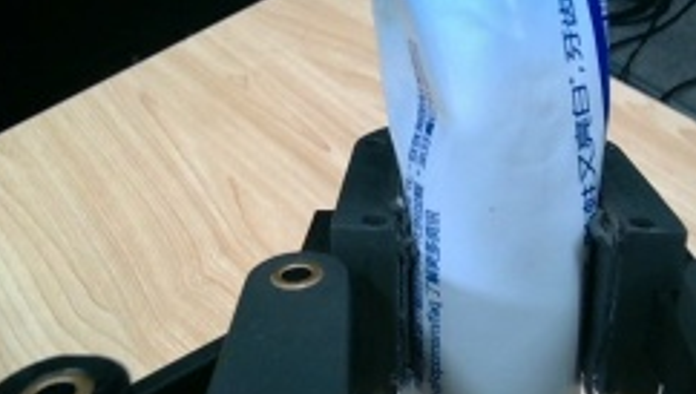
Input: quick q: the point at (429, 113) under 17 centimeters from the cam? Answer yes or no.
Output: Yes.
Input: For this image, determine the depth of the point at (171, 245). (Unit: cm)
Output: 36.4 centimeters.
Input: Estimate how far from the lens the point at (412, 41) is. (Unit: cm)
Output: 7.4 centimeters.
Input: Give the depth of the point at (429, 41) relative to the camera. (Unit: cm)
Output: 7.2 centimeters.
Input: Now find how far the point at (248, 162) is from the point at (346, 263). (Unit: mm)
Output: 323 millimeters.
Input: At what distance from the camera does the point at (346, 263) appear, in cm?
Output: 8.0 centimeters.
